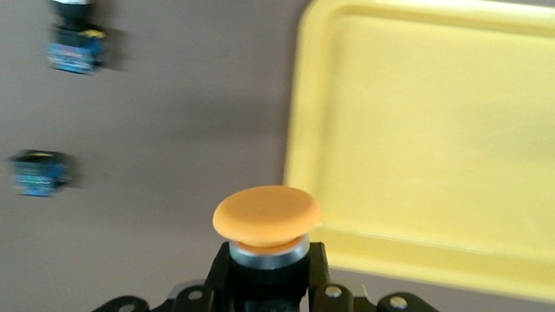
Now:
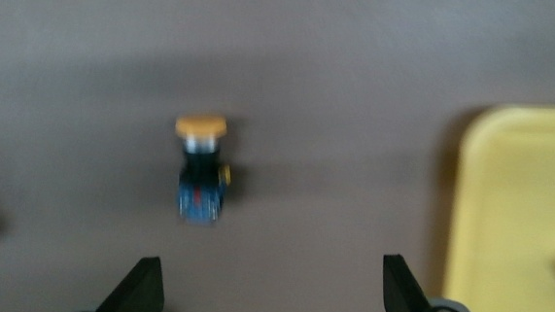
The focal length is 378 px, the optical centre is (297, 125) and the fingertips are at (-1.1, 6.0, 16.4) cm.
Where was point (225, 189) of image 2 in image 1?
[101, 49]
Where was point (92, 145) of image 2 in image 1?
out of view
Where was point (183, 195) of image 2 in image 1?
[52, 47]
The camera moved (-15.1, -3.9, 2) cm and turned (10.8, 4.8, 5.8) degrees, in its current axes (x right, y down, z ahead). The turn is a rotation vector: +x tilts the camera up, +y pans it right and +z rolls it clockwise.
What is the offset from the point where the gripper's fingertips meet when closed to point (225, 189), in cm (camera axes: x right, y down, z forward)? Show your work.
Same point in image 1: (101, 49)
Lens distortion: small
Corrected for the turn = (101, 49) rotated by (-10.8, -4.8, -5.8) degrees = (59, 142)
Shift in x = 59 - 225 = -166 px
Pixels from centre = 59 - 297 = -238 px
Depth = (focal length × move right - pixels from centre × move ahead) / shift = (378 × (-15.1) - (-238) × 2) / (-166) = (-5707.8 - (-476)) / (-166) = -5231.8 / (-166) = 31.5 cm
Right of the camera = (x - centre x) × depth / focal length = (225 - 297) × 31.5 / 378 = -6.0 cm
Down from the camera = (y - centre y) × depth / focal length = (189 - 125) × 31.5 / 378 = 5.3 cm
From the fingertips = (right, down, depth) - fingertips = (-6.0, 5.3, 31.5) - (-1.1, 6.0, 16.4) = (-4.9, -0.7, 15.1) cm
Is that point where the fingertips would close? no
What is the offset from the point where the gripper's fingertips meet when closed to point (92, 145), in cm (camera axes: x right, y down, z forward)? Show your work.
Same point in image 1: out of view, so can't triangulate
Depth ≈ 31.2 cm
Right of the camera ≈ -17.1 cm
Down from the camera ≈ 1.6 cm
From the fingertips = (right, down, depth) - fingertips = (-17.1, 1.6, 31.2) - (-1.1, 6.0, 16.4) = (-16.0, -4.4, 14.8) cm
Is that point where the fingertips would close? no
